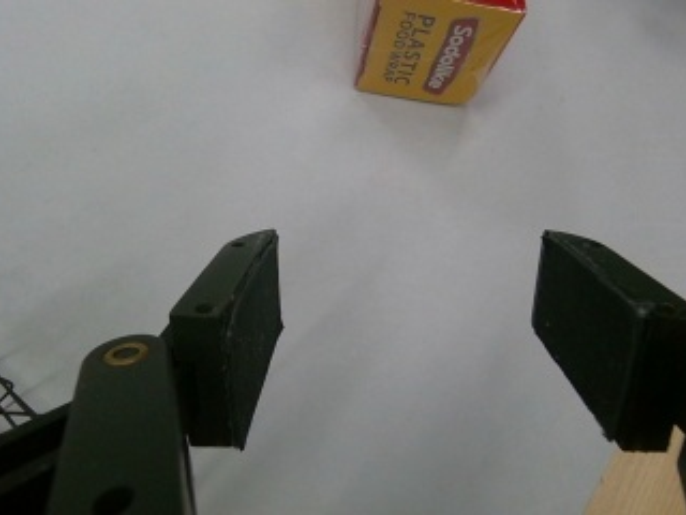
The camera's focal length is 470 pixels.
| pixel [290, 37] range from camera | 0.203 m |
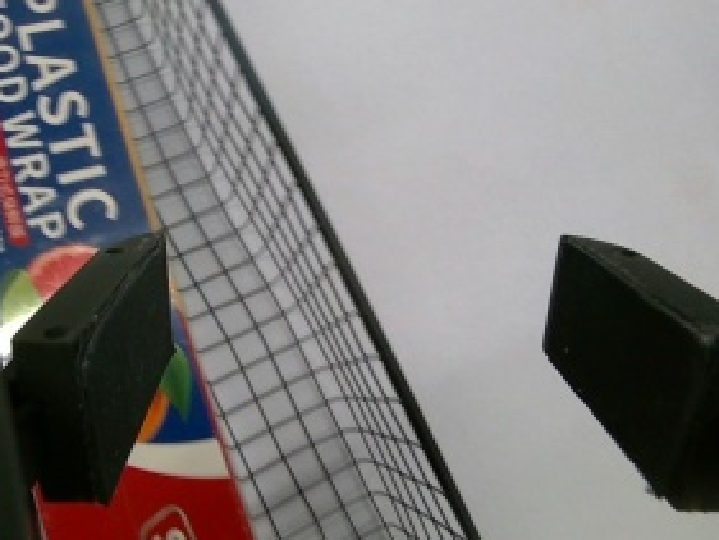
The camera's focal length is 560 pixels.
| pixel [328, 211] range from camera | 0.246 m |
